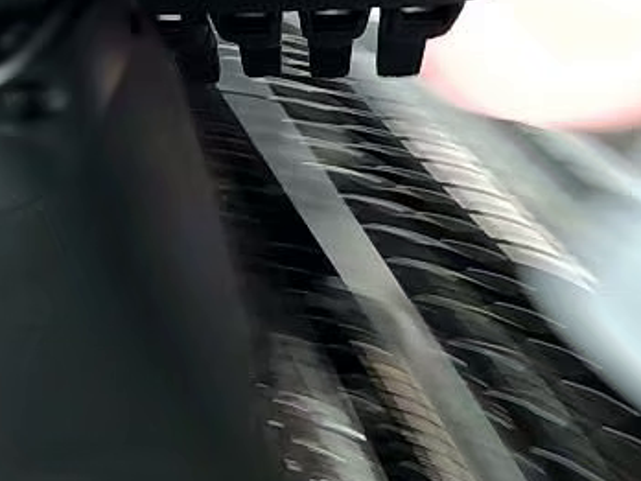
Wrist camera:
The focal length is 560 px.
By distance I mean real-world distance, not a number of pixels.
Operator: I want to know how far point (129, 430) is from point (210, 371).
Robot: 1.1 cm.
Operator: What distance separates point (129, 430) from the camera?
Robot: 6.2 cm.
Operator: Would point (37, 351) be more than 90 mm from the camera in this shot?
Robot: No.
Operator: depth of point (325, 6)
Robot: 6.5 cm.
